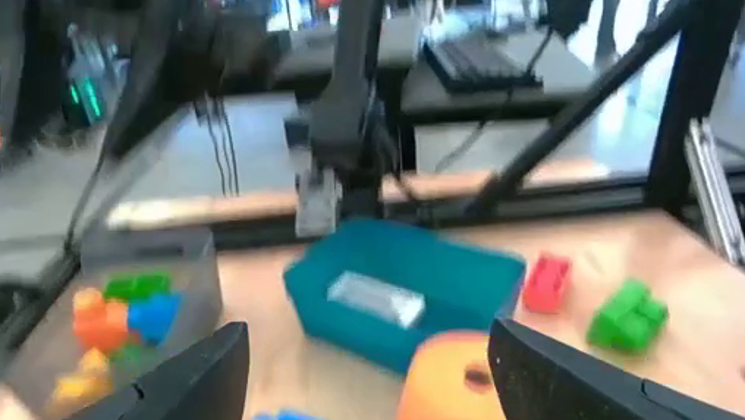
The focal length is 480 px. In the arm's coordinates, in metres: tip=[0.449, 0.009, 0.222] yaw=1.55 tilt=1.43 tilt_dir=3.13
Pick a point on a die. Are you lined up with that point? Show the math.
Die: pixel (472, 410)
Where the gripper would land if lowered straight down: below the picture
Gap right in the picture ≈ 0.056 m
Gap up in the picture ≈ 0.100 m
Picture right, in the arm's axes = (cos(yaw), sin(yaw)) = (cos(1.55), sin(1.55)) = (0.021, 1.000)
Picture up, in the arm's axes = (-sin(yaw), cos(yaw)) = (-1.000, 0.021)
Move = gap right × picture right + gap up × picture up = 0.056 × (0.021, 1.000) + 0.100 × (-1.000, 0.021) = (-0.099, 0.058) m
Goal = tip + move = (0.449, 0.009) + (-0.099, 0.058) = (0.350, 0.067) m
Length of the move = √((-0.099)² + 0.058²) = 0.115 m
Lined up (within 0.02 m)? 0.115 ≥ 0.02, so no
